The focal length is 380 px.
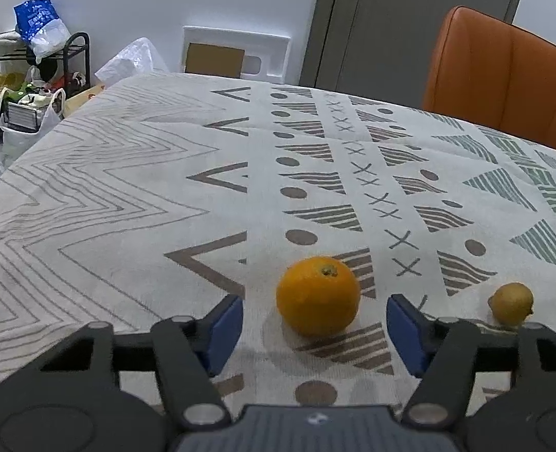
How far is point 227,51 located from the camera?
1467 millimetres

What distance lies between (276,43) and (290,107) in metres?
1.256

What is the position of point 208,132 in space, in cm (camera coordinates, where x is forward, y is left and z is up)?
(31.7, 6.0, 7.9)

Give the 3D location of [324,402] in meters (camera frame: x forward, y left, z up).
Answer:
(0.152, -0.018, -0.077)

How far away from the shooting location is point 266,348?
0.169 m

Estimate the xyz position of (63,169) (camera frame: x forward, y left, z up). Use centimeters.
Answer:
(24.6, 15.8, 3.9)

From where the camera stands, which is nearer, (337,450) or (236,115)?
(337,450)

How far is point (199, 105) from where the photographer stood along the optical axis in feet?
1.178

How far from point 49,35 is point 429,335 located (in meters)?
1.794

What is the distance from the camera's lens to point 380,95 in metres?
1.603

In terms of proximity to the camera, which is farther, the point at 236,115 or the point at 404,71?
the point at 404,71

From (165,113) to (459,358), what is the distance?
0.331 metres

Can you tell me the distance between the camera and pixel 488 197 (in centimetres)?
30.1

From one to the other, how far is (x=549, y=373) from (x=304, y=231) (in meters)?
0.175

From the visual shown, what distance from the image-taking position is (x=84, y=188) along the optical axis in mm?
233

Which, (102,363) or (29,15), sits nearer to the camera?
(102,363)

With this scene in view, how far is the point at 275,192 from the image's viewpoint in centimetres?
25.6

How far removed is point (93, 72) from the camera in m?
1.541

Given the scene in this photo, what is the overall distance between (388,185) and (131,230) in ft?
0.625

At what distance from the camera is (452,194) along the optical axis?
29.5 cm

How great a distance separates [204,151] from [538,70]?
766 millimetres

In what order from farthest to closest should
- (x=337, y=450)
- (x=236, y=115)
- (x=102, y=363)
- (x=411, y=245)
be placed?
(x=236, y=115)
(x=411, y=245)
(x=102, y=363)
(x=337, y=450)

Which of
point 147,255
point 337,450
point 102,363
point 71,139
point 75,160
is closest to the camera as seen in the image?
point 337,450
